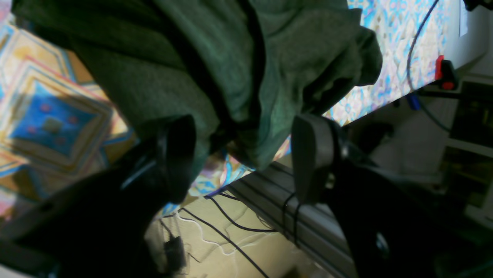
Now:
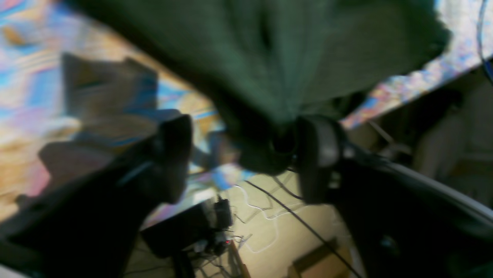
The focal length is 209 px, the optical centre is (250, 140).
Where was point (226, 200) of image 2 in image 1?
[179, 238]
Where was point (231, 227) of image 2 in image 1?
[184, 268]
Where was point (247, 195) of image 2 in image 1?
[203, 230]
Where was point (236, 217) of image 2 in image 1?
[190, 257]
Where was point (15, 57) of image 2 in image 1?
out of view
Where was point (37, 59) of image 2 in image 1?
out of view
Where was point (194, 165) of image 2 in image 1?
hidden
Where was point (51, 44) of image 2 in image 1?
out of view
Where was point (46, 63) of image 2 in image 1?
out of view
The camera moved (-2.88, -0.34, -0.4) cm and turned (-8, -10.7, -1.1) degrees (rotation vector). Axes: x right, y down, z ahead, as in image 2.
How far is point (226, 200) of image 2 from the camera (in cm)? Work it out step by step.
Same point in image 1: (179, 238)
Lens distortion: small
With the camera's turn undone = (179, 238) rotated by (8, 10.7, 1.1) degrees = (221, 200)
Disparity in x = 221 − 226 = -5 px, too small to triangulate
Depth ≈ 112.0 cm
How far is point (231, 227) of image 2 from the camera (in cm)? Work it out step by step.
Same point in image 1: (184, 268)
Lens distortion: small
With the camera's turn undone = (184, 268) rotated by (8, 10.7, 1.1) degrees = (226, 226)
Disparity in x = 226 − 231 = -5 px, too small to triangulate
Depth ≈ 122.2 cm
